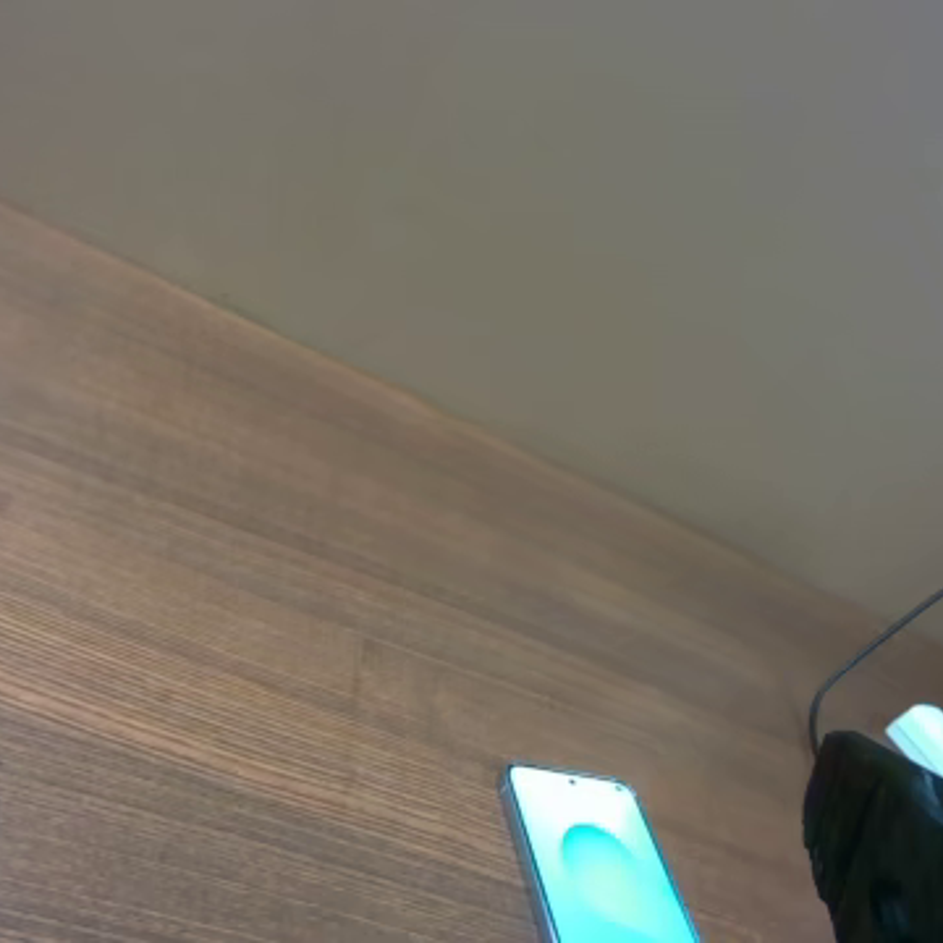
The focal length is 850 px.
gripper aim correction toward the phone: 74 mm right; 214 mm down
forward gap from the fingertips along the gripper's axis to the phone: 160 mm
